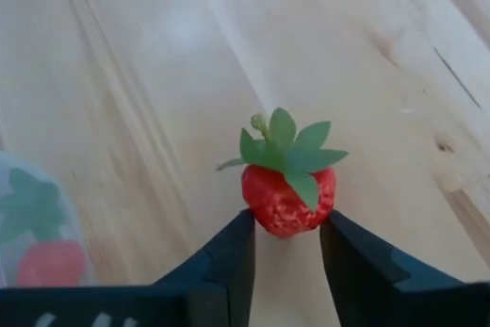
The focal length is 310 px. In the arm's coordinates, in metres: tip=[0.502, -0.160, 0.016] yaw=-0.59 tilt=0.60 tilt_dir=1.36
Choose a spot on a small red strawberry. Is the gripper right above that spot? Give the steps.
Small red strawberry: pixel (287, 192)
Where the gripper would land: (290, 221)
Offset right in the image ≈ 0.002 m
Offset up in the image ≈ 0.008 m
Image right, in the arm's axes = (cos(yaw), sin(yaw)) = (cos(-0.59), sin(-0.59)) = (0.831, -0.556)
Image up, in the arm's axes = (-sin(yaw), cos(yaw)) = (0.556, 0.831)
Move = offset right × image right + offset up × image up = 0.002 × (0.831, -0.556) + 0.008 × (0.556, 0.831) = (0.006, 0.006) m
Goal = tip + move = (0.502, -0.160) + (0.006, 0.006) = (0.508, -0.154) m
Length of the move = √(0.006² + 0.006²) = 0.008 m
Lined up (within 0.02 m)? 0.008 < 0.02, so yes
